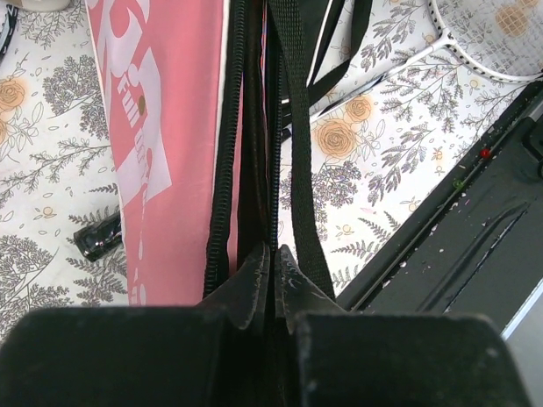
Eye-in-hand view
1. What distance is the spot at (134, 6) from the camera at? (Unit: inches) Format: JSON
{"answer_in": 8.1}
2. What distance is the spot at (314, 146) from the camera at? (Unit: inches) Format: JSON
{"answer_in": 13.4}
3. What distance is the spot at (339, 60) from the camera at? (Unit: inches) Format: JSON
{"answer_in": 14.0}
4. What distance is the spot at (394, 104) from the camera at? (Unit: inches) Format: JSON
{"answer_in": 14.0}
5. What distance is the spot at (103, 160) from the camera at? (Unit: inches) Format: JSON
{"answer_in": 12.4}
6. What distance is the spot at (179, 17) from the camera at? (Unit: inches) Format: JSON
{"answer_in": 6.6}
